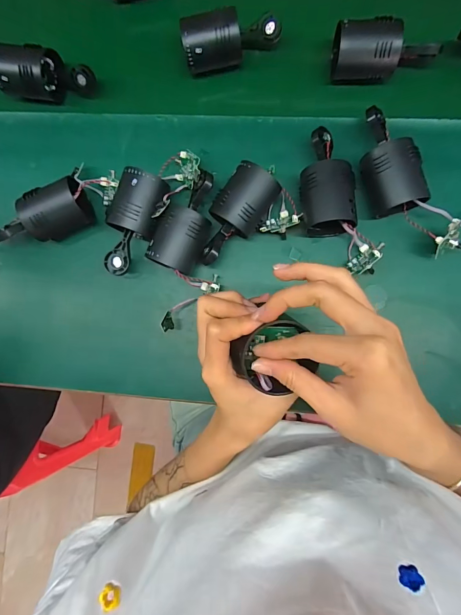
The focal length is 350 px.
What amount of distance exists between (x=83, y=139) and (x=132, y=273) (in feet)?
0.61

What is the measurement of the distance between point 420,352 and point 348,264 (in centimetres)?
13.1

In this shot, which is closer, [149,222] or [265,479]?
[265,479]

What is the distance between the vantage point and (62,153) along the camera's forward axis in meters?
0.44

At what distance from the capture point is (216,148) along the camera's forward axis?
0.43m

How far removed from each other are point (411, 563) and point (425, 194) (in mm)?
320

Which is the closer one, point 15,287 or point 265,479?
point 265,479

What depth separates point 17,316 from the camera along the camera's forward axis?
0.44 metres

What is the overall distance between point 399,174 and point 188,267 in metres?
0.24

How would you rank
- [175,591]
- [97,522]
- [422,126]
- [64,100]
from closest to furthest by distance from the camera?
[175,591] < [97,522] < [422,126] < [64,100]

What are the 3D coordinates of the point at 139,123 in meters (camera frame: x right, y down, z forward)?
(-0.114, -0.230, 0.430)

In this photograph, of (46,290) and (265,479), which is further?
(46,290)

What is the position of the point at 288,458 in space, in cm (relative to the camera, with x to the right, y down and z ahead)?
(5.3, 13.9, 32.2)

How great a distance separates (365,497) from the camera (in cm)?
25.3

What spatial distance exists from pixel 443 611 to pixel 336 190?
1.080 feet

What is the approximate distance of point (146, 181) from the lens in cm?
37.1

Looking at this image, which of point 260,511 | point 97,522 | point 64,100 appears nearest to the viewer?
point 260,511

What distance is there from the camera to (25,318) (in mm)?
441

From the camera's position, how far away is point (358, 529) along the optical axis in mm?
234

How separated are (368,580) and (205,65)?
506mm

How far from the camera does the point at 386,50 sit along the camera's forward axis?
373 mm

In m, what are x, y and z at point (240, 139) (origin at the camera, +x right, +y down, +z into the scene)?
(0.012, -0.206, 0.424)

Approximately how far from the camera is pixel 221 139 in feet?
1.40
